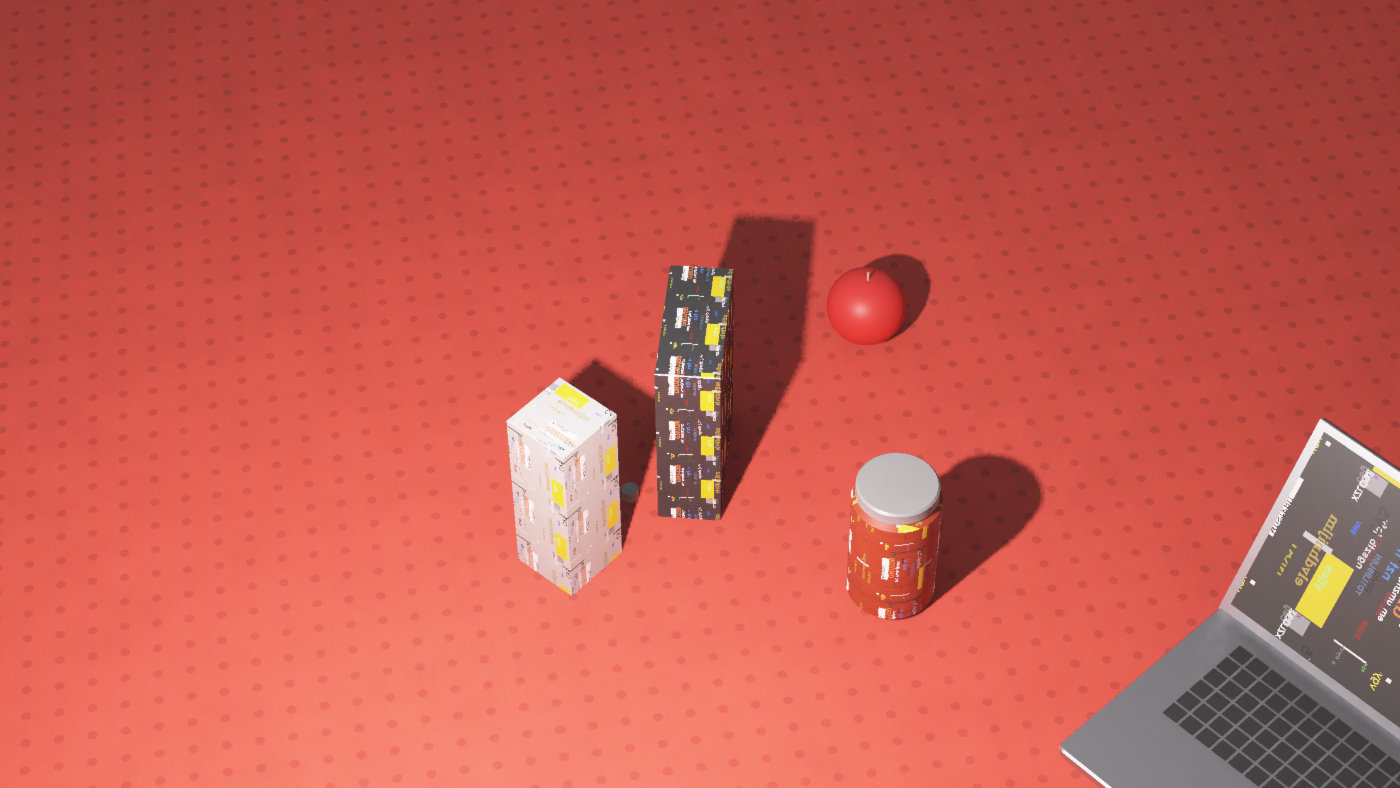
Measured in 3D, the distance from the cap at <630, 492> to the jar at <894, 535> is 31 cm.
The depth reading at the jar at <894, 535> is 241 cm.
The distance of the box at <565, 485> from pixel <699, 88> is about 76 cm.
